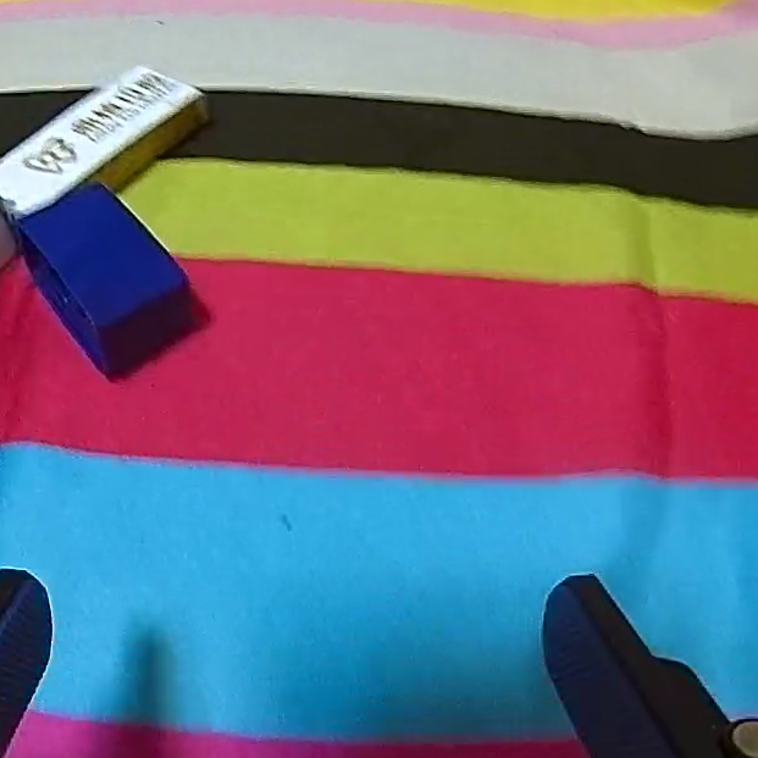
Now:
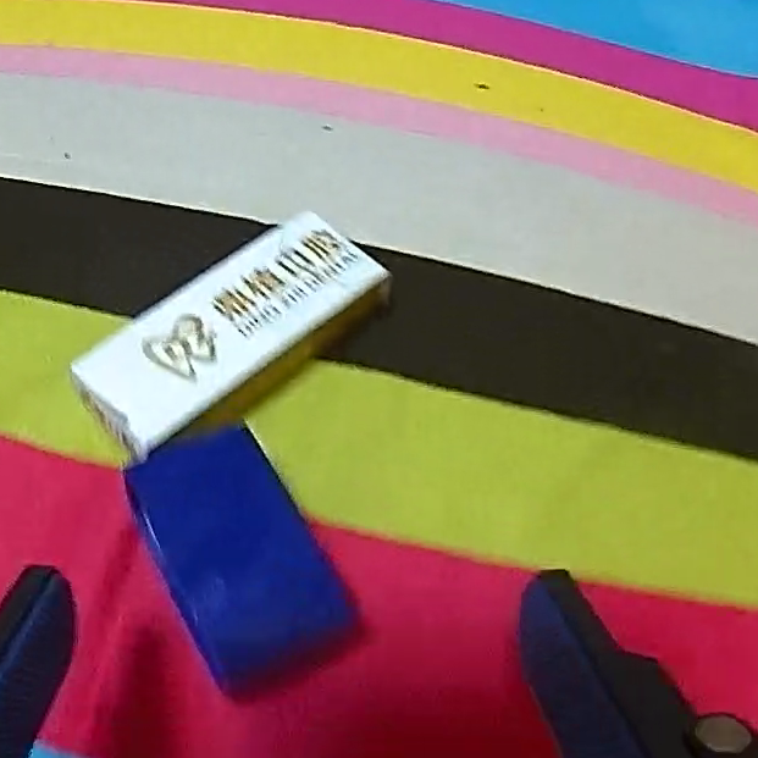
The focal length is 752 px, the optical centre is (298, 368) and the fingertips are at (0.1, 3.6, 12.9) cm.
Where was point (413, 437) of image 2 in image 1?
[235, 194]
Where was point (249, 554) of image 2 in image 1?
[107, 253]
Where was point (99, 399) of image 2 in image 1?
out of view
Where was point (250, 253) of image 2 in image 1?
[97, 96]
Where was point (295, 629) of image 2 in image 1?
[145, 293]
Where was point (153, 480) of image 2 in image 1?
[35, 225]
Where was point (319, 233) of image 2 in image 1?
[147, 76]
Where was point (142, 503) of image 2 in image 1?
[30, 238]
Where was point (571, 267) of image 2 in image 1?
[361, 81]
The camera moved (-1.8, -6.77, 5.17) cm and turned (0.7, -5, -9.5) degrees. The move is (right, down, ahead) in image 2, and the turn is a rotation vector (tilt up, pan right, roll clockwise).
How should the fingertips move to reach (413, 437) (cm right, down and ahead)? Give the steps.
Match in image 1: (235, 194)
Lens distortion: small
With the camera's turn undone = (235, 194) rotated by (-0.7, 5, 9.5) degrees = (329, 201)
Disparity in y = 201 − 437 = -236 px
Pixels from centre = 201 − 368 = -167 px
Depth = (focal length × move down − pixels from centre × move ahead) / disparity = (752 × (-6.77) − (-167) × 5.17) / (-236) = (-5091.04 − (-863.39)) / (-236) = -4227.65 / (-236) = 17.9 cm
Right of the camera = (x − centre x) × depth / focal length = (413 − 298) × 17.9 / 752 = 2.7 cm
Down from the camera = (y − centre y) × depth / focal length = (437 − 368) × 17.9 / 752 = 1.6 cm
From the fingertips = (right, down, depth) − fingertips = (2.7, 1.6, 17.9) − (0.1, 3.6, 12.9) = (2.6, -2.0, 5.0) cm
Is that point where the fingertips would close? no
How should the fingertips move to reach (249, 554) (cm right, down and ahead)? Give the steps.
Match in image 1: (107, 253)
Lens distortion: small
With the camera's turn undone = (107, 253) rotated by (-0.7, 5, 9.5) degrees = (196, 240)
Disparity in y = 240 − 554 = -314 px
Pixels from centre = 240 − 368 = -128 px
Depth = (focal length × move down − pixels from centre × move ahead) / disparity = (752 × (-6.77) − (-128) × 5.17) / (-314) = (-5091.04 − (-661.76)) / (-314) = -4429.28 / (-314) = 14.1 cm
Right of the camera = (x − centre x) × depth / focal length = (249 − 298) × 14.1 / 752 = -0.9 cm
Down from the camera = (y − centre y) × depth / focal length = (554 − 368) × 14.1 / 752 = 3.5 cm
From the fingertips = (right, down, depth) − fingertips = (-0.9, 3.5, 14.1) − (0.1, 3.6, 12.9) = (-1.0, -0.1, 1.2) cm
Is that point where the fingertips would close? maybe
